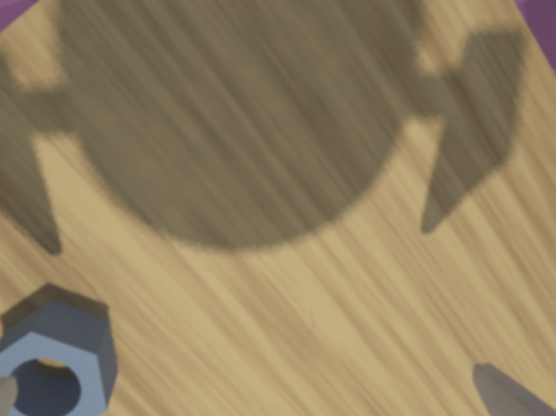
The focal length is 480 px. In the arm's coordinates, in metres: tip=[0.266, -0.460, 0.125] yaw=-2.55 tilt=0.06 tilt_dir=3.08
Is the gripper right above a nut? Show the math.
Nut: at (43, 393)
Where the gripper would land: (238, 283)
Gap right in the image ≈ -0.060 m
Gap up in the image ≈ -0.031 m
Image right, in the arm's axes = (cos(yaw), sin(yaw)) = (cos(-2.55), sin(-2.55)) = (-0.830, -0.558)
Image up, in the arm's axes = (-sin(yaw), cos(yaw)) = (0.558, -0.830)
Move = gap right × image right + gap up × image up = -0.060 × (-0.830, -0.558) + (-0.031) × (0.558, -0.830) = (0.033, 0.059) m
New position = tip + move = (0.266, -0.460) + (0.033, 0.059) = (0.299, -0.401) m
Length of the move = √(0.033² + 0.059²) = 0.068 m
Lined up (within 0.02 m)? 0.068 ≥ 0.02, so no
